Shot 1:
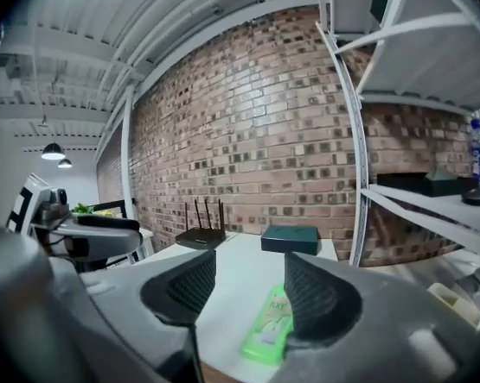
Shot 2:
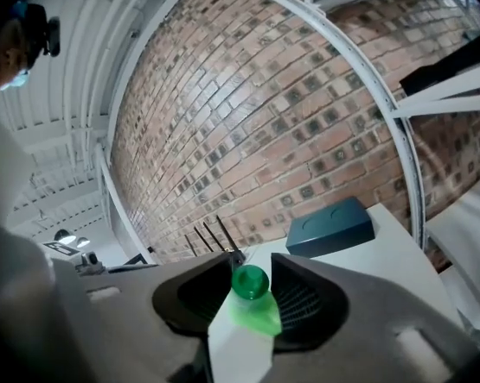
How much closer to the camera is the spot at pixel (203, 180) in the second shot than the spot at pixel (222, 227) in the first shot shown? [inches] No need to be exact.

4 inches

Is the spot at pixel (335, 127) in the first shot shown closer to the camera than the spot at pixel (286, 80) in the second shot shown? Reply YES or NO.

NO

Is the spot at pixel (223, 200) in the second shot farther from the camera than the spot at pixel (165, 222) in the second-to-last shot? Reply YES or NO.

NO

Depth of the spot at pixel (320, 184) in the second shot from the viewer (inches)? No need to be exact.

about 16 inches

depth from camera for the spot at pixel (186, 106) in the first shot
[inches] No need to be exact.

about 35 inches

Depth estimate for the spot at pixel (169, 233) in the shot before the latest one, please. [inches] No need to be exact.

about 47 inches

